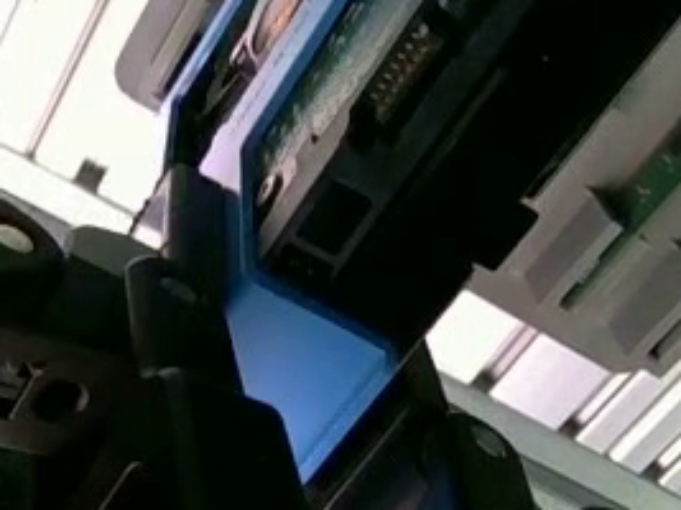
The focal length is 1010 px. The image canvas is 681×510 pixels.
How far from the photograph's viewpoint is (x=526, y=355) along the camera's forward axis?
1.215 feet

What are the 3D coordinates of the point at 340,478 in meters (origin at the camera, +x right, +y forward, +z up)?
(0.000, 0.132, -0.029)

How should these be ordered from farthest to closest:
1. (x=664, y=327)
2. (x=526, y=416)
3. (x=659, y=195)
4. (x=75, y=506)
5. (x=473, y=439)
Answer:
1. (x=526, y=416)
2. (x=664, y=327)
3. (x=659, y=195)
4. (x=473, y=439)
5. (x=75, y=506)

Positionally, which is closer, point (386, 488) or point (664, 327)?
point (386, 488)

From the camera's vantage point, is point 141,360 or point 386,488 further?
point 386,488

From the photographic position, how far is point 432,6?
112 mm

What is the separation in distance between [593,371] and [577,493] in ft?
0.189

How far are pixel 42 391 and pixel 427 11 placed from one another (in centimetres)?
5.8

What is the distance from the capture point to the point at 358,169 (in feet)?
0.387

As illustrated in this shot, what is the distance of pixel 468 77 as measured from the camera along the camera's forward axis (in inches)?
4.41

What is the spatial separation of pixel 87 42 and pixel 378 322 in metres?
0.216

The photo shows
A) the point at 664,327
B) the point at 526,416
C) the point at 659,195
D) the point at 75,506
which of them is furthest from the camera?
the point at 526,416

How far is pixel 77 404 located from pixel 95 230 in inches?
1.10

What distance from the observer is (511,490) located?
11.6cm

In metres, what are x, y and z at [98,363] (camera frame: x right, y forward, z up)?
(-0.026, 0.106, -0.012)

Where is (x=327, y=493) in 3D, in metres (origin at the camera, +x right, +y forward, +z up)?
(-0.002, 0.132, -0.031)

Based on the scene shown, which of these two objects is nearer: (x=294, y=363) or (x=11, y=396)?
(x=11, y=396)

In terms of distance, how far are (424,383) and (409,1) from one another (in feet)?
0.158

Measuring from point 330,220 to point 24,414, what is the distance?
42 mm

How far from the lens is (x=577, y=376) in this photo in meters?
0.375

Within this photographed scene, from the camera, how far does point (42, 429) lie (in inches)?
4.10

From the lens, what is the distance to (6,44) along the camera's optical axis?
0.310 m

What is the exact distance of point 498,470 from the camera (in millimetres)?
119
